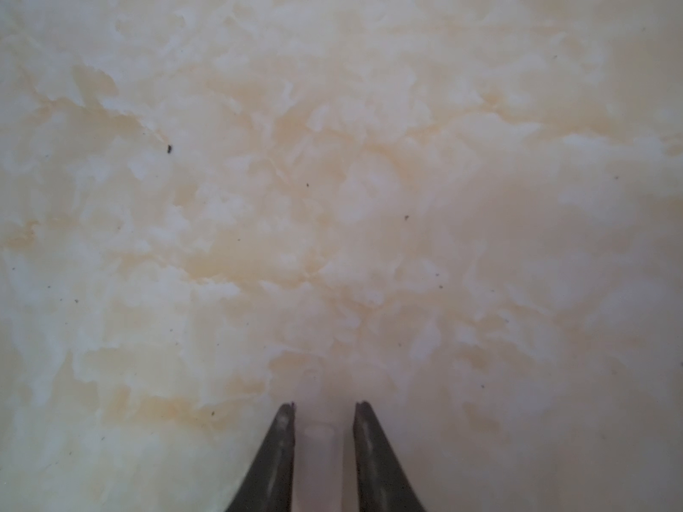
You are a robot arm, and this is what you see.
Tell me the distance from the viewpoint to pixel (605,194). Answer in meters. 0.110 meters
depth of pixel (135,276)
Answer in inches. 4.4 inches
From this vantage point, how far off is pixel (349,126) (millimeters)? 118 millimeters
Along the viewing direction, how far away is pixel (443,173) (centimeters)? 11.3 centimeters
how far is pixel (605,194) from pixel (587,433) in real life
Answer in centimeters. 7.7 centimeters
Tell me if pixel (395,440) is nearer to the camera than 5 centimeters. no
